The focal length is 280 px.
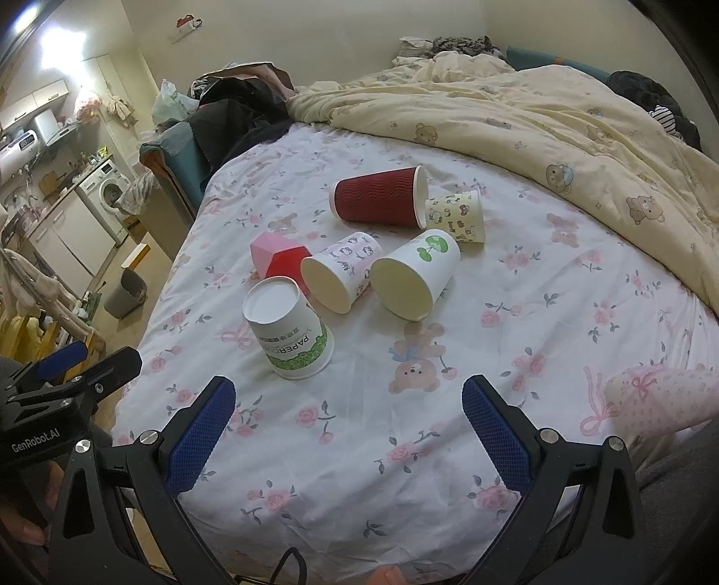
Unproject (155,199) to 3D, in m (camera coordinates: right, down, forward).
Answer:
(-0.641, -0.333, 0.712)

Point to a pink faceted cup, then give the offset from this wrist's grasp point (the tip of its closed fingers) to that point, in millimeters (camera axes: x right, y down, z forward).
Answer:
(279,259), offset (-74, -79, 157)

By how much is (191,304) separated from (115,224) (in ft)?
9.016

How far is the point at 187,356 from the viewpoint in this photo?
289 mm

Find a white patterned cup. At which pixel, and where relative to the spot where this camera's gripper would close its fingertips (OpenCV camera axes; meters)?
[344,270], offset (-0.005, -0.064, 0.132)

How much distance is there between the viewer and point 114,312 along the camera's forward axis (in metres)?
1.169

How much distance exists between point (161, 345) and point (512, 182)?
0.566m

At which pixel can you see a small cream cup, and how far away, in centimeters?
[456, 216], 29.1 centimeters

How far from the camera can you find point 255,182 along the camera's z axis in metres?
0.556

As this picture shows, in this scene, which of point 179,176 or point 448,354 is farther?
point 179,176

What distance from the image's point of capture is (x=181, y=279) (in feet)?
1.231

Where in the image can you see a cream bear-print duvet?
(562, 117)

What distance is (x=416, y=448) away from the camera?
178mm

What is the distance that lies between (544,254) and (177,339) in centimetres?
46.8

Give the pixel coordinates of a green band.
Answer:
(302, 359)

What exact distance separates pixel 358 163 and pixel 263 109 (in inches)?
31.58

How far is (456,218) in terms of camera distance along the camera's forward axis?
11.49 inches

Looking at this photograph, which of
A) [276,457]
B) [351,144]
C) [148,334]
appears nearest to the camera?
[276,457]

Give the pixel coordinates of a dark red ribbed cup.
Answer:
(380, 200)

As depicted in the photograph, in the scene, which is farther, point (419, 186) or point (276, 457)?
point (419, 186)

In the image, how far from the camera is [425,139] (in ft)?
1.589

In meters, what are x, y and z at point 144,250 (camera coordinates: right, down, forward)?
(-1.506, -0.360, 1.625)

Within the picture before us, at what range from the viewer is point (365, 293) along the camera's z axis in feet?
1.007
